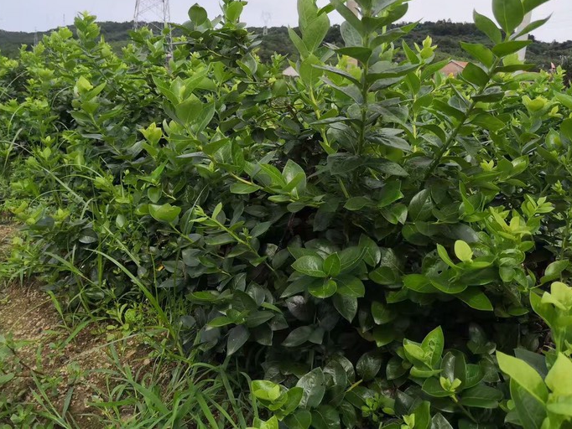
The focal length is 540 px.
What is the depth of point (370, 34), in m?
0.691
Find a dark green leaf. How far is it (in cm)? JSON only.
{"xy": [509, 48], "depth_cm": 64.0}
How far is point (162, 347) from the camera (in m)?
0.956
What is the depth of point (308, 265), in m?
0.721
